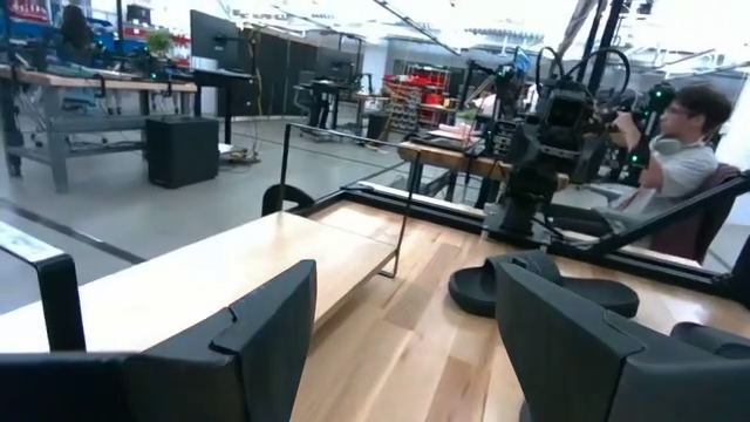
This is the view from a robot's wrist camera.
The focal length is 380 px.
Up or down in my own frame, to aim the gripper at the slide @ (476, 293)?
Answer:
down
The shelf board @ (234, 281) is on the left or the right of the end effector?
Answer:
left
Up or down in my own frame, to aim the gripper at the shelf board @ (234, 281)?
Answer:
down
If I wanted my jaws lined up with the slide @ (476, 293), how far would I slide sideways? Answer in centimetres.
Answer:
right 11.6 cm
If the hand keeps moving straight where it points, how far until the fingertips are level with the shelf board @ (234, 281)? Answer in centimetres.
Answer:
25.7 cm
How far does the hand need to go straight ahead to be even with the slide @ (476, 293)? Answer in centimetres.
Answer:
33.0 cm
